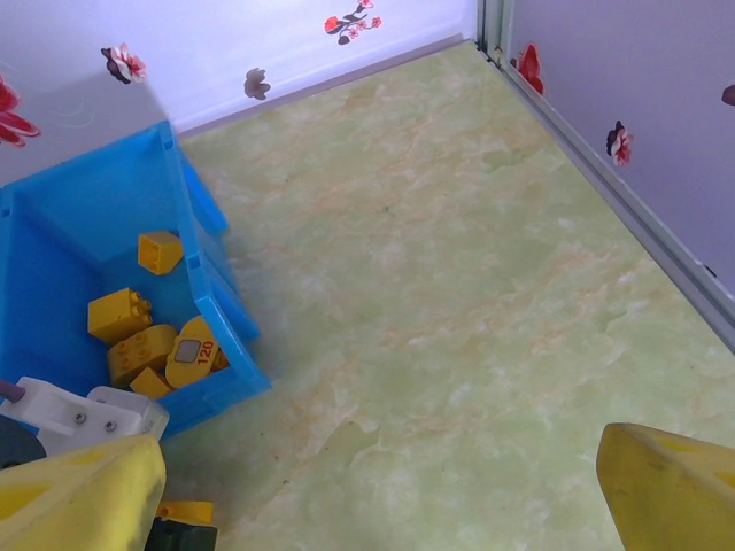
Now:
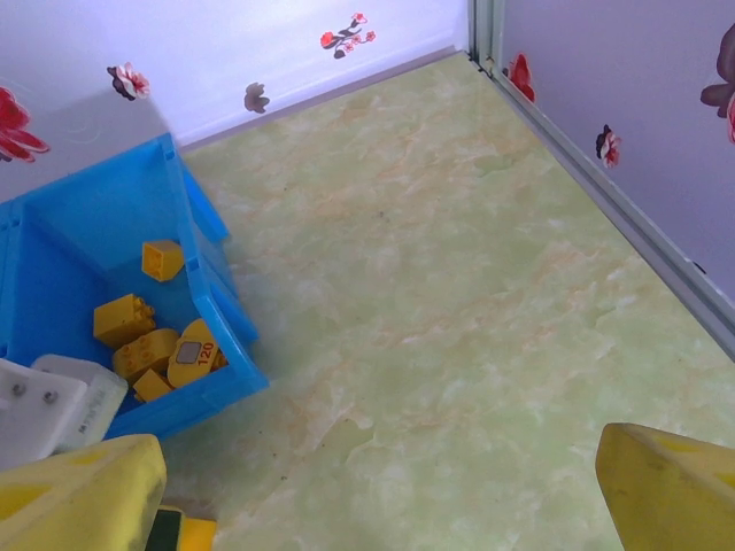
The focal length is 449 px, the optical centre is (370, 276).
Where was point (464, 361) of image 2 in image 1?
[472, 363]
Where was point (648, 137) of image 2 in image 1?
[663, 135]
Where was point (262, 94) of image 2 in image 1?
[263, 80]
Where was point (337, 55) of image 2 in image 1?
[341, 41]
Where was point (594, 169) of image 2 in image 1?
[603, 166]
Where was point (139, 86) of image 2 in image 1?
[135, 69]
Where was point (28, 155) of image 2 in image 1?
[17, 139]
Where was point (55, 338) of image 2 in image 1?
[48, 334]
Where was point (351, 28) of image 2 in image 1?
[357, 13]
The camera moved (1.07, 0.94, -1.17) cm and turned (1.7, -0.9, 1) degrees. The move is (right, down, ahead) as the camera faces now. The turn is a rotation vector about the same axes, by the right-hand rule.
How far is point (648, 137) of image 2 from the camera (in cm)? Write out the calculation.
In image 1: (663, 135)
Lens distortion: small
Without the rotation = (663, 135) rotated by (-1.7, 0.9, -1) degrees = (668, 143)
Shift in x = 668 - 648 = 20 px
Pixels from centre = 668 - 370 = 298 px
Depth = (focal length × move right - pixels from centre × move ahead) / shift = (449 × 1.07 - 298 × (-1.17)) / 20 = (480.43 - (-348.66)) / 20 = 829.09 / 20 = 41.5 cm
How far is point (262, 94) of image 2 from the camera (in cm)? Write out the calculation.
In image 1: (263, 80)
Lens distortion: small
Without the rotation = (263, 80) rotated by (-1.7, 0.9, -1) degrees = (268, 98)
Shift in x = 268 - 262 = 6 px, too small to triangulate
Depth ≈ 57.6 cm
